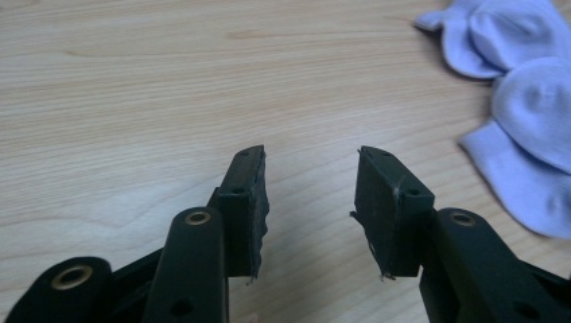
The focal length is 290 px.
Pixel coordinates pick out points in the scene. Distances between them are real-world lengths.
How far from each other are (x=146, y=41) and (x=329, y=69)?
11.2 centimetres

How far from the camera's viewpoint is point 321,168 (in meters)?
0.14

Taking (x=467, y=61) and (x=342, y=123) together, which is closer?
(x=342, y=123)

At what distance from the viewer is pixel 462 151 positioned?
161mm

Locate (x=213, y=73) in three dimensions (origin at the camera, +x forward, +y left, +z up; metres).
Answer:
(0.168, 0.042, 0.051)

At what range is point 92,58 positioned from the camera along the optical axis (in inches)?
6.42

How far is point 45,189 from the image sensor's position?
12.5 cm

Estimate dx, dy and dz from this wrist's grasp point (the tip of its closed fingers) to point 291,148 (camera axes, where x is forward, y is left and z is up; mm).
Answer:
(35, 7, 14)

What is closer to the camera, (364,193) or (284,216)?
(364,193)

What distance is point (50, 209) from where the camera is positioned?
0.12 m

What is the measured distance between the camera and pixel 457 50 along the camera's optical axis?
0.19 metres

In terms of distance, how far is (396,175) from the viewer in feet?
0.27

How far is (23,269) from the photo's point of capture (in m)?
0.11

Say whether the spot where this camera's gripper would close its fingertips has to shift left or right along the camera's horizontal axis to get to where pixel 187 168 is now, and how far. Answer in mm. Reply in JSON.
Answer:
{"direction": "left", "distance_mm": 55}

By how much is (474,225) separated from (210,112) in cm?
12.7

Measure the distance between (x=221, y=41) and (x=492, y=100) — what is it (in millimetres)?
168

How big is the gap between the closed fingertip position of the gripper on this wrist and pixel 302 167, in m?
0.03

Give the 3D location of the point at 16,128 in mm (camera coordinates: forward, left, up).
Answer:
(137, 127, 16)

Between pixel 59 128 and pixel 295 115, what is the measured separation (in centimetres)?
11.6

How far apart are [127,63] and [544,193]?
0.23 meters

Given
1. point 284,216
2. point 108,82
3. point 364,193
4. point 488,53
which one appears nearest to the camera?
point 364,193

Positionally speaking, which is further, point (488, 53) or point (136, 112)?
point (488, 53)

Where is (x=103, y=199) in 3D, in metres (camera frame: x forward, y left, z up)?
(0.125, 0.079, -0.016)

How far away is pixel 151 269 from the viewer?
0.213 feet

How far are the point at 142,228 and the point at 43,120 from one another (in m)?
0.08

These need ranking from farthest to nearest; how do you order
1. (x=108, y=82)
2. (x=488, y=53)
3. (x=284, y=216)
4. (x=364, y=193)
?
(x=488, y=53) > (x=108, y=82) > (x=284, y=216) > (x=364, y=193)

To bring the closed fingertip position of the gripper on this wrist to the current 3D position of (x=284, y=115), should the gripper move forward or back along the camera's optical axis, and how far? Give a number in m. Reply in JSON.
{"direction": "forward", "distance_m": 0.045}
